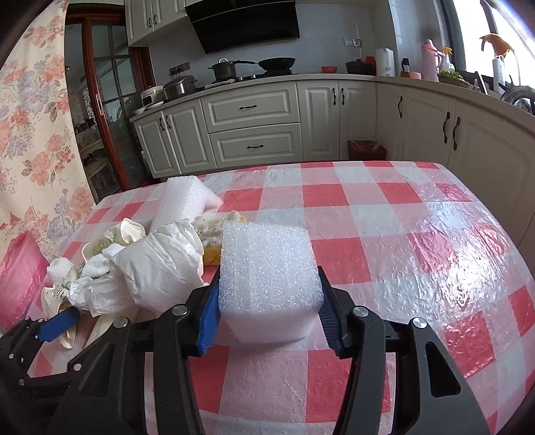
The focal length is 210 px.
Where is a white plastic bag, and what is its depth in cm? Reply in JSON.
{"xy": [160, 268], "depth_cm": 12.8}
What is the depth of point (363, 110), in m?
1.243
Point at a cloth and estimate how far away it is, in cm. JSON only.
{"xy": [400, 236], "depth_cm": 19.0}
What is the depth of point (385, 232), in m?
0.199
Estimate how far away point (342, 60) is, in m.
1.378
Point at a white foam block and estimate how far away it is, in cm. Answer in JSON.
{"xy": [270, 284], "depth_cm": 9.6}
